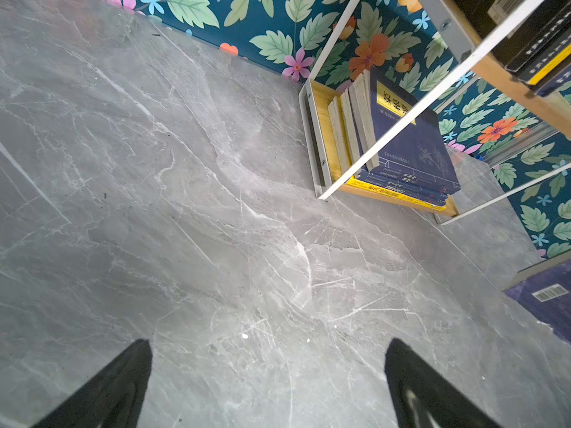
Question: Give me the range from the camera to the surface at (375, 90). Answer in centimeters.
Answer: 32.4cm.

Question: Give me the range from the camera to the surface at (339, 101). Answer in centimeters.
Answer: 37.7cm.

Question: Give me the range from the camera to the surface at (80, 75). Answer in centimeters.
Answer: 24.9cm.

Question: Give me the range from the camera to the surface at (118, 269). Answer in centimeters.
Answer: 19.3cm.

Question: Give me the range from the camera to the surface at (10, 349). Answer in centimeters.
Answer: 14.4cm.

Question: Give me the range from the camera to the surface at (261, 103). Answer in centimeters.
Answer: 37.8cm.

